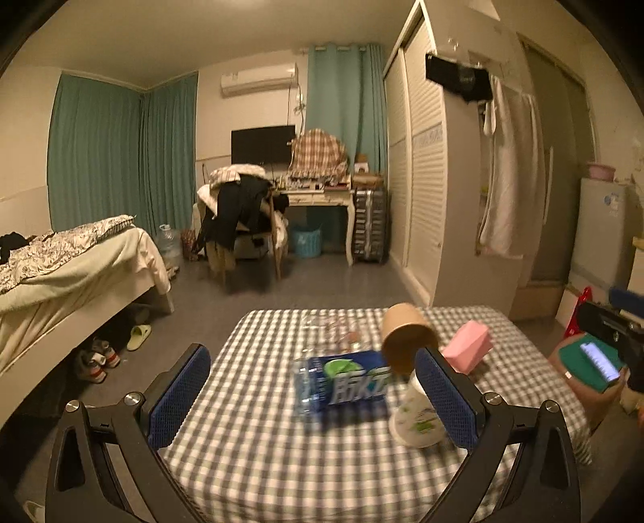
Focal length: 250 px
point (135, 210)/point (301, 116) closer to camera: Point (301, 116)
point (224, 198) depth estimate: 1.44 m
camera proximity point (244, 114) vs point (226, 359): Point (226, 359)
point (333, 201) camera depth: 2.13 m
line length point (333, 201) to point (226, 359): 1.97 m
